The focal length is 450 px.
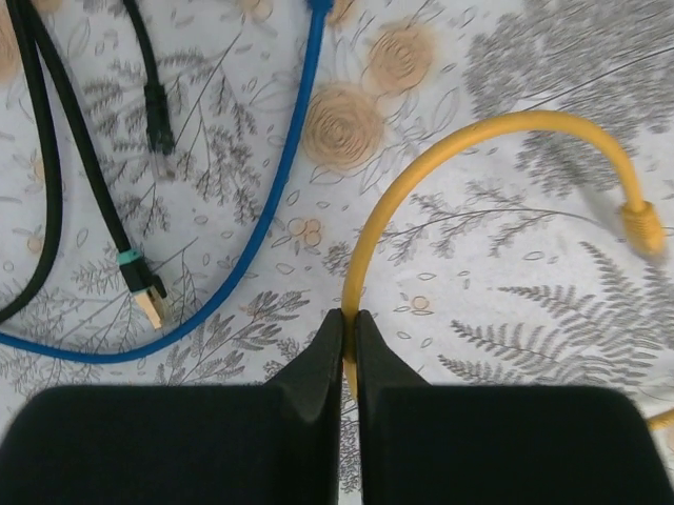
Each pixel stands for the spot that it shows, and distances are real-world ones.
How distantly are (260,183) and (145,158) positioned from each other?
0.061m

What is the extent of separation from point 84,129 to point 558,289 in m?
0.240

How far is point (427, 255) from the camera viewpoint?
219 mm

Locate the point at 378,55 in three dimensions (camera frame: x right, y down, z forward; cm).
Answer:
(1.9, -8.9, 20.3)

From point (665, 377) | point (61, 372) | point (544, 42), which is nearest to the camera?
point (544, 42)

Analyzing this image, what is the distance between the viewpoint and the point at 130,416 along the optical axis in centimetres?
3.3

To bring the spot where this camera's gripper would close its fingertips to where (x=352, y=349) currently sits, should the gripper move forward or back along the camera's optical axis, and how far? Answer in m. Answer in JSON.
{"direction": "back", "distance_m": 0.045}

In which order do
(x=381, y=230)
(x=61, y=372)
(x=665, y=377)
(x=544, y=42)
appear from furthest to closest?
(x=61, y=372), (x=665, y=377), (x=544, y=42), (x=381, y=230)

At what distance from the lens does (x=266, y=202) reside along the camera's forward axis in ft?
0.727

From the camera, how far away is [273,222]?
0.749 feet

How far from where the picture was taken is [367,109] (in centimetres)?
20.9

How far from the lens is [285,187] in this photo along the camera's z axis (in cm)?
22.3

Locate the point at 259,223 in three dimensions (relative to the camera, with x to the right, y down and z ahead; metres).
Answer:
(-0.038, -0.014, 0.225)

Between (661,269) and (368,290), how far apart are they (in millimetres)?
138

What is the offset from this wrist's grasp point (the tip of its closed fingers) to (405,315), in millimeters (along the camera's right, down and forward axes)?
(30, 11, 78)

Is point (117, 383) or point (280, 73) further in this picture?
point (117, 383)

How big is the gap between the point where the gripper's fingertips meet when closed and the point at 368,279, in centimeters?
7.8

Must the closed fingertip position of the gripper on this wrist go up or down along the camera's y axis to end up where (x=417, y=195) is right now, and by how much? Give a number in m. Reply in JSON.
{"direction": "up", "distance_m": 0.047}

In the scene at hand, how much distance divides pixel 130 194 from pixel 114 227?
2.0cm

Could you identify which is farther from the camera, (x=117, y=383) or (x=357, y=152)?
(x=117, y=383)

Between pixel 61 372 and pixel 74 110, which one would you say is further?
pixel 61 372

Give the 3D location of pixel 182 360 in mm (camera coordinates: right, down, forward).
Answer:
(-85, 60, 254)

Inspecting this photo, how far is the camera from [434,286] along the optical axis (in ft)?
0.727

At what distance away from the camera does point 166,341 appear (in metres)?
0.247

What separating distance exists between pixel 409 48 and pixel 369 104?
30 millimetres

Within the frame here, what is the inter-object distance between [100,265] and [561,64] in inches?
9.79

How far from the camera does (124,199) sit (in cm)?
23.9
